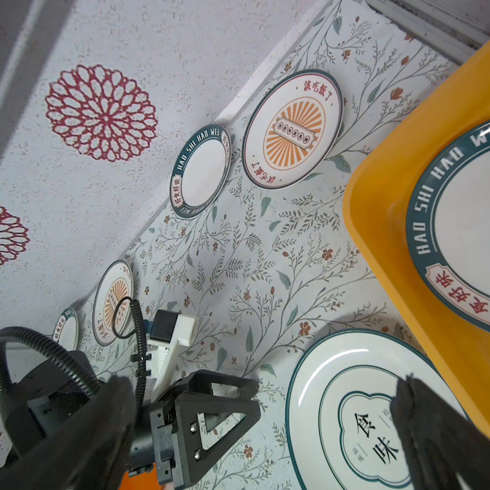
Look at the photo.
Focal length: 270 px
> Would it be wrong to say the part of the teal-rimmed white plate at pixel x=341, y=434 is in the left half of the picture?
yes
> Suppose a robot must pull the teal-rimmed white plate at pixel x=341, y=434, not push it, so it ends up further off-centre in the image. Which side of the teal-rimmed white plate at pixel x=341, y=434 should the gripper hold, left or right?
right
